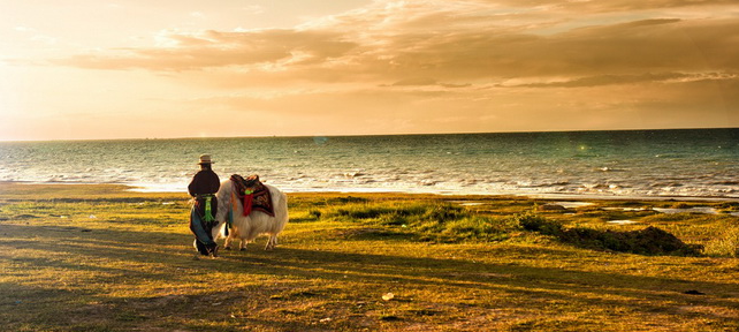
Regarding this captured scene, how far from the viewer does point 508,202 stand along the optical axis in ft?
119

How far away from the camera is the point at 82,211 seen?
26.5 meters

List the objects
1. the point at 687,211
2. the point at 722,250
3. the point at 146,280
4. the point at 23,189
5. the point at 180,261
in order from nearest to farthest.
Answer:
the point at 146,280 → the point at 180,261 → the point at 722,250 → the point at 687,211 → the point at 23,189

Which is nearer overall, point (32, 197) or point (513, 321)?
point (513, 321)

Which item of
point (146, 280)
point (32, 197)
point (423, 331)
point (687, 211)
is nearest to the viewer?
point (423, 331)

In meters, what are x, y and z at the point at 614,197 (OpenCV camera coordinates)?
(16.44, 2.13, 39.98)

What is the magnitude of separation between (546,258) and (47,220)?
17113 millimetres

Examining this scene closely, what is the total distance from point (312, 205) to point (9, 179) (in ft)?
170

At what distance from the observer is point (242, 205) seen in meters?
14.0

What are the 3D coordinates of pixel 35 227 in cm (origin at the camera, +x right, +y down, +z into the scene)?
(-1024, 189, 1808)

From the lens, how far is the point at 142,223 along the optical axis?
69.5 ft

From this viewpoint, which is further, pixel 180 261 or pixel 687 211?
pixel 687 211

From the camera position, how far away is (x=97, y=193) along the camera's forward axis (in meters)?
44.1

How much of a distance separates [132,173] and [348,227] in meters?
64.0

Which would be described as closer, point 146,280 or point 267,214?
point 146,280

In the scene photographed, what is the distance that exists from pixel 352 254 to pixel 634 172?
56.1 m

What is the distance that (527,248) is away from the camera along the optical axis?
14593 mm

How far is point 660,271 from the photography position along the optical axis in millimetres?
11662

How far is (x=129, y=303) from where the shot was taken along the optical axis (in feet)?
29.6

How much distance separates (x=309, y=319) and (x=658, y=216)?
910 inches

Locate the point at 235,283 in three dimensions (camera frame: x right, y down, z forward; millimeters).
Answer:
(-2368, 2064, 10459)

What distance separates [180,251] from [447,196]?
29.5 m

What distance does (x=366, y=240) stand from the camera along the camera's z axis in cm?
1688
